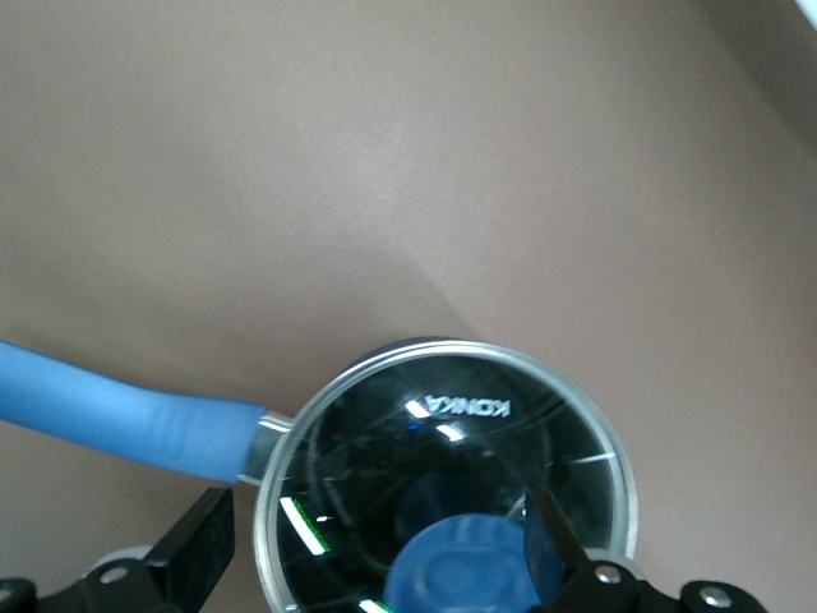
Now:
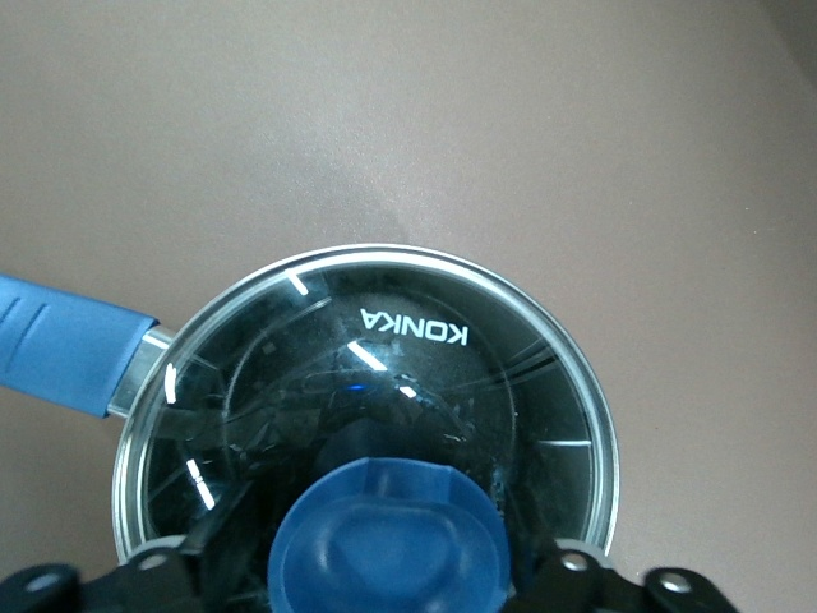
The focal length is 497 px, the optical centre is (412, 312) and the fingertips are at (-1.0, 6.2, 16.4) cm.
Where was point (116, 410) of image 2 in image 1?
[248, 479]
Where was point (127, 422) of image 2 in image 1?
[260, 488]
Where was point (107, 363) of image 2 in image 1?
[238, 446]
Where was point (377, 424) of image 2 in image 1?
[441, 474]
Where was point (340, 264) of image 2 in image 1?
[406, 356]
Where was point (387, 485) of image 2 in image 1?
[462, 535]
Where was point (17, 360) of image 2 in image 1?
[179, 454]
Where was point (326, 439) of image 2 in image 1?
[404, 488]
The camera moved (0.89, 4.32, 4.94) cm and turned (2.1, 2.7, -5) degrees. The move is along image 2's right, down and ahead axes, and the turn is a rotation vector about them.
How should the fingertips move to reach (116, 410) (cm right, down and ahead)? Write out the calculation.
Match in image 1: (248, 479)
Lens distortion: small
With the camera's turn undone = (248, 479) rotated by (-2.1, -2.7, 5) degrees = (204, 486)
Disparity in x = 204 - 116 = 88 px
Pixels from centre = 204 - 412 = -208 px
Depth = (focal length * move right - pixels from centre * move ahead) / disparity = (497 * 0.89 - (-208) * 4.94) / 88 = (442.33 - (-1027.52)) / 88 = 1469.85 / 88 = 16.7 cm
Right of the camera ~ -10.1 cm
Down from the camera ~ 3.4 cm
Offset = (right, down, depth) - fingertips = (-10.1, 3.4, 16.7) - (-1.0, 6.2, 16.4) = (-9.1, -2.8, 0.3) cm
Is that point where the fingertips would close? no
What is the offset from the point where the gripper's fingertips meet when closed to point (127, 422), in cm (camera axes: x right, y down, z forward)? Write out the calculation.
Match in image 1: (260, 488)
Lens distortion: small
With the camera's turn undone = (260, 488) rotated by (-2.1, -2.7, 5) degrees = (216, 496)
Disparity in x = 216 - 127 = 89 px
Pixels from centre = 216 - 412 = -196 px
Depth = (focal length * move right - pixels from centre * move ahead) / disparity = (497 * 0.89 - (-196) * 4.94) / 89 = (442.33 - (-968.24)) / 89 = 1410.57 / 89 = 15.8 cm
Right of the camera = (x - centre x) * depth / focal length = (127 - 412) * 15.8 / 497 = -9.1 cm
Down from the camera = (y - centre y) * depth / focal length = (422 - 312) * 15.8 / 497 = 3.5 cm
Offset = (right, down, depth) - fingertips = (-9.1, 3.5, 15.8) - (-1.0, 6.2, 16.4) = (-8.1, -2.7, -0.6) cm
Is that point where the fingertips would close? no
